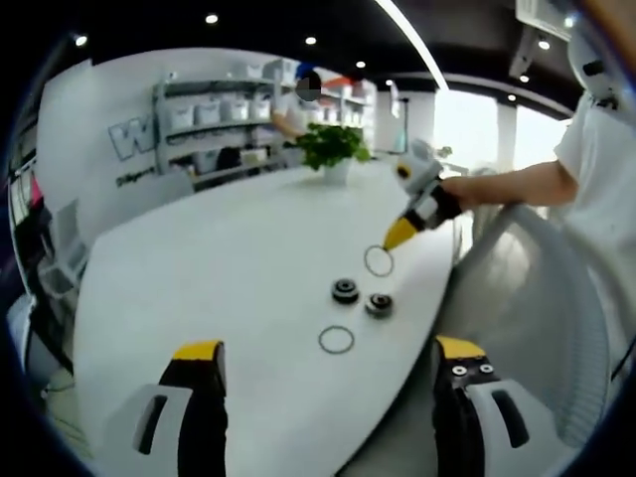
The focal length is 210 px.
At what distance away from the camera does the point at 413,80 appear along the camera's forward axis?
3.68m

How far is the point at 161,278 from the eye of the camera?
0.35m

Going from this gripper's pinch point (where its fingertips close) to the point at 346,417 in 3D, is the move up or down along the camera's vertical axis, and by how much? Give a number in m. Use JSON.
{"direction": "down", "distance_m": 0.116}

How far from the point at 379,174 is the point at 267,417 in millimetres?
1303

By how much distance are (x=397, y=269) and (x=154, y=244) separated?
0.66 meters

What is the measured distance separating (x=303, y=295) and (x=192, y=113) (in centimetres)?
217.5

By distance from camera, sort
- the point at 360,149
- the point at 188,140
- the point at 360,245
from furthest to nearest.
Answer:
the point at 188,140 > the point at 360,149 > the point at 360,245

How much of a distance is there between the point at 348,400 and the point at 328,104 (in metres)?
3.94

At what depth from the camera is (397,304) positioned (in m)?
0.30

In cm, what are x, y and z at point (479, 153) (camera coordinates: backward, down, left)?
(-347.6, -204.3, -350.0)

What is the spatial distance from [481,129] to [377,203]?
4.81 m

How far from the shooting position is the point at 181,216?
0.69m

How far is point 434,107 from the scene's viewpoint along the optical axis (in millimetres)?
3707

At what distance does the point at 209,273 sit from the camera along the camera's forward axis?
375 mm

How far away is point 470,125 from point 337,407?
5.39m

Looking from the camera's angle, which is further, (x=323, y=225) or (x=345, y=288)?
(x=323, y=225)

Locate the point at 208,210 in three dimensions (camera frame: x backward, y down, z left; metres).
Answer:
(-0.721, -0.132, 0.446)

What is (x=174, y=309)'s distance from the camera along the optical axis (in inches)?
11.11

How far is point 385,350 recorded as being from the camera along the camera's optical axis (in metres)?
0.23

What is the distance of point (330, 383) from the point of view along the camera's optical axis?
7.78 inches

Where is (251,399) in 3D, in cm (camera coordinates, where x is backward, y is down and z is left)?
(-17.3, 16.9, 7.8)

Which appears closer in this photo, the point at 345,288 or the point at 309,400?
the point at 309,400

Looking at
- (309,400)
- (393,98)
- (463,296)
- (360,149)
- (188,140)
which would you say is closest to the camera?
(309,400)

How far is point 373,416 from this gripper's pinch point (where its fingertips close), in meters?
0.13

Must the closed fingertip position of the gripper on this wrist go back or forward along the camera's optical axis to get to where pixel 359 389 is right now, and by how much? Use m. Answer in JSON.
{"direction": "forward", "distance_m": 0.073}

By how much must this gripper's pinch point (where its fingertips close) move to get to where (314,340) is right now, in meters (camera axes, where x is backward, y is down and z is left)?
(-0.136, 0.065, 0.016)
